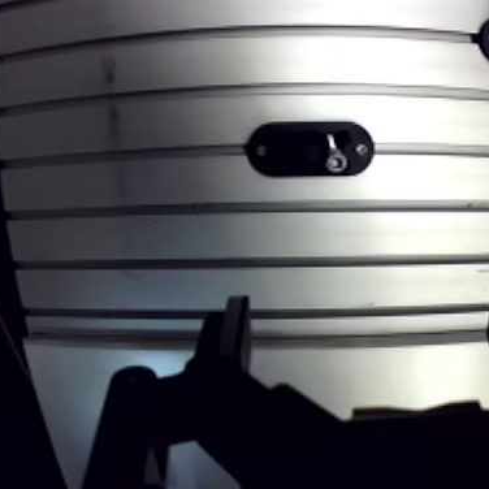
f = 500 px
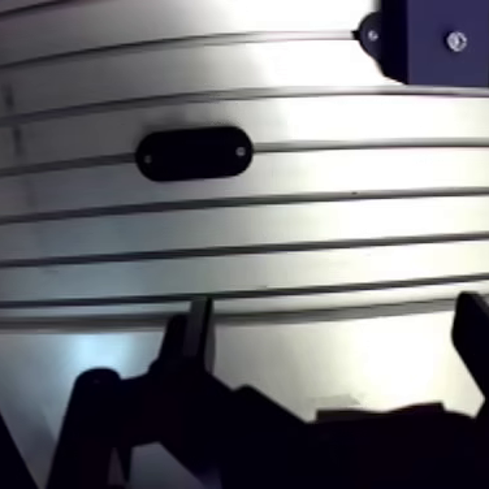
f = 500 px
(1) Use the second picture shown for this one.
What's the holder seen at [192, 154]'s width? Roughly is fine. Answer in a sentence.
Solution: I'd estimate 46 mm.
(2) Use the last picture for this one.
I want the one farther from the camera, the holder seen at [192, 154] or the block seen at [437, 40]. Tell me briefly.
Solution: the holder
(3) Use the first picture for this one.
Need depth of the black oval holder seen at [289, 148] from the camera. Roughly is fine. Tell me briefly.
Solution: Looks like 397 mm.
